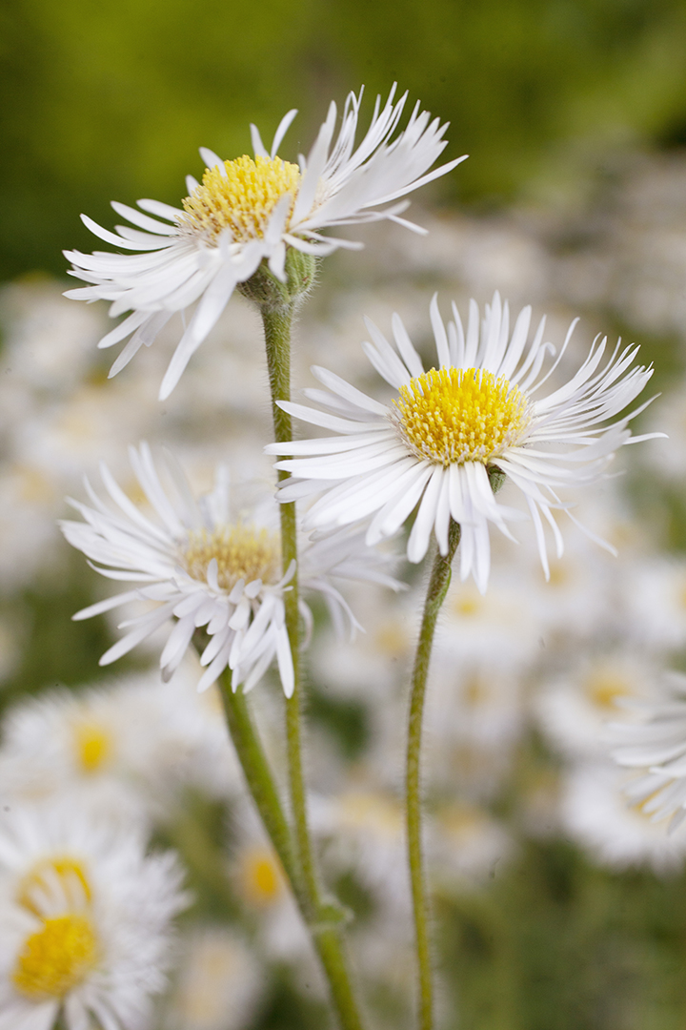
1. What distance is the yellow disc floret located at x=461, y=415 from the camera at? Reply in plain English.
Approximately 4.7 inches.
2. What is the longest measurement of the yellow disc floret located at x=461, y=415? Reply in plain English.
0.5 inches.
